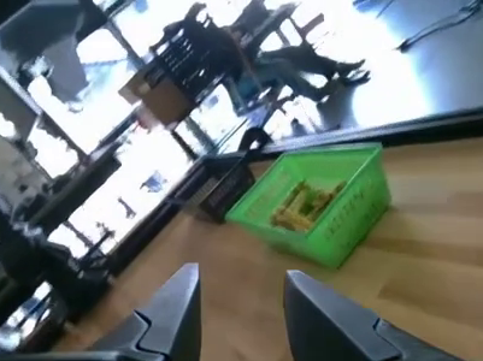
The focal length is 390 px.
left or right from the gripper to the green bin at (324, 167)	right
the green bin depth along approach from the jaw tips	12.4 inches
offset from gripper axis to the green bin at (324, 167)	4.1 inches to the right; 1.6 inches down
